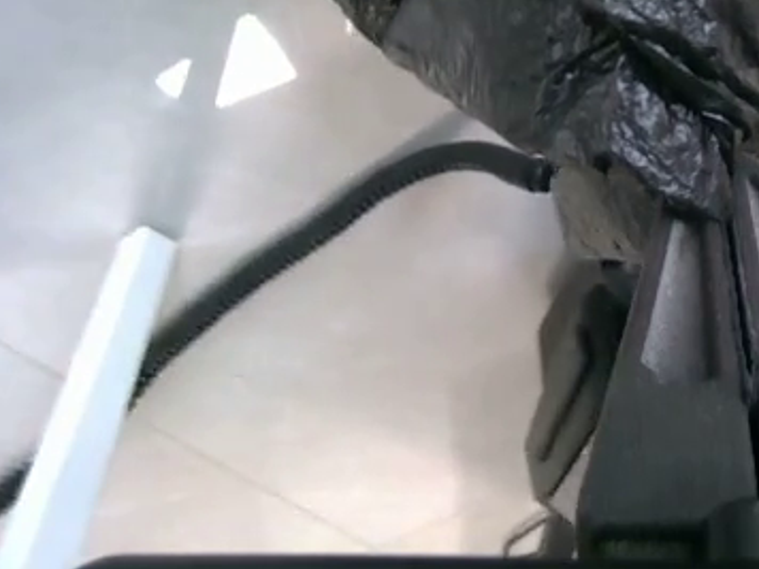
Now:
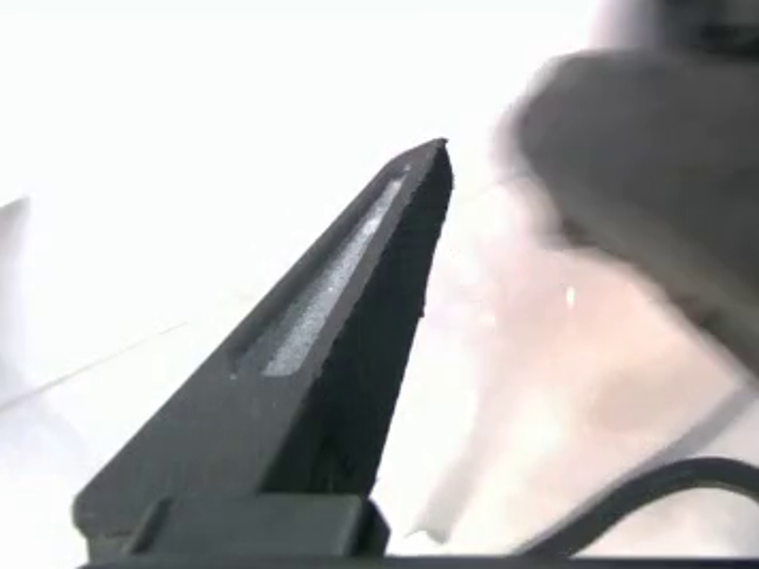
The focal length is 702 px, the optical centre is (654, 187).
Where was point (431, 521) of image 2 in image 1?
[158, 214]
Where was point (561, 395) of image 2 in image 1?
[290, 79]
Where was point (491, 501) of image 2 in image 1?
[225, 194]
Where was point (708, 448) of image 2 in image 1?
[462, 139]
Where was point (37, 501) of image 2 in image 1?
out of view
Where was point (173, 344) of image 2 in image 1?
out of view
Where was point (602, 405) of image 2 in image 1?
[340, 92]
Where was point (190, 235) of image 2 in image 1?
out of view
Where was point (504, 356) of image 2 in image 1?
[211, 33]
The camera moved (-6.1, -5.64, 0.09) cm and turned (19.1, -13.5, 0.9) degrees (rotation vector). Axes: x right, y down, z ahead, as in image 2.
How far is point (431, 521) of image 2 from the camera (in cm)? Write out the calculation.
Same point in image 1: (158, 214)
Lens distortion: small
Corrected for the turn = (158, 214) rotated by (-19.1, 13.5, -0.9) degrees = (353, 448)
Disparity in x = 353 − 431 = -78 px
Pixels from centre = 353 − 654 = -301 px
Depth = (focal length × move right − pixels from centre × move ahead) ÷ disparity = (702 × (-6.1) − (-301) × 0.09) ÷ (-78) = (-4282.2 − (-27.09)) ÷ (-78) = -4255.11 ÷ (-78) = 54.6 cm
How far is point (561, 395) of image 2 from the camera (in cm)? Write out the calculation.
Same point in image 1: (290, 79)
Lens distortion: small
Corrected for the turn = (290, 79) rotated by (-19.1, 13.5, -0.9) degrees = (480, 320)
Disparity in x = 480 − 561 = -81 px
Pixels from centre = 480 − 654 = -174 px
Depth = (focal length × move right − pixels from centre × move ahead) ÷ disparity = (702 × (-6.1) − (-174) × 0.09) ÷ (-81) = (-4282.2 − (-15.66)) ÷ (-81) = -4266.54 ÷ (-81) = 52.7 cm
